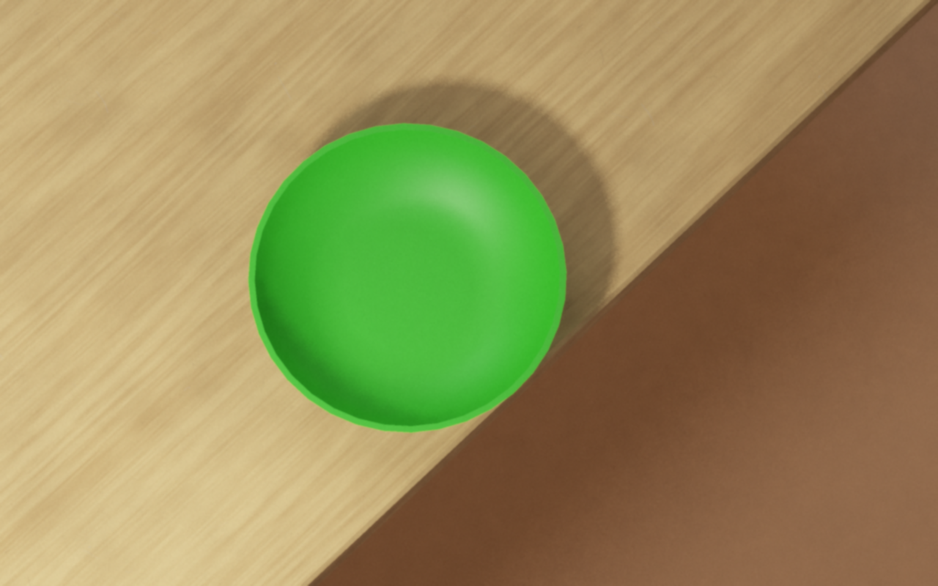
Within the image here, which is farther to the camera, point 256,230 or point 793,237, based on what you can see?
point 793,237

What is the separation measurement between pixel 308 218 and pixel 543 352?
12.9 cm

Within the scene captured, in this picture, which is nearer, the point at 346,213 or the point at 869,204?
the point at 346,213

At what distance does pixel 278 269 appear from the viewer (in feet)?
4.789

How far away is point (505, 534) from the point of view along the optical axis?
7.509 ft

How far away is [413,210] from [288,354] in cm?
9.5

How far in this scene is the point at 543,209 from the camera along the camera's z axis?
1453 mm

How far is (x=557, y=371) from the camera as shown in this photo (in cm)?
231.7

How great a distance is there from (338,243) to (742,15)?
224mm

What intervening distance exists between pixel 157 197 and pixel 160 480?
136mm

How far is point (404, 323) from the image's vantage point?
1.468 meters

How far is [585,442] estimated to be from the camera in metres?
2.305

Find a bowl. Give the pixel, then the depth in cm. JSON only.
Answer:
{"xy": [407, 277], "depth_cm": 147.3}

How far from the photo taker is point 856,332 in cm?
232.6

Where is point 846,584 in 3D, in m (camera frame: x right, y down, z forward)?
(0.274, 0.211, 2.283)

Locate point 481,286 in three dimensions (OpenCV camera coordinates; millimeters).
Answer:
(6, -3, 1473)

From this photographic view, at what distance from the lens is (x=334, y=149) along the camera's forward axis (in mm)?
1459
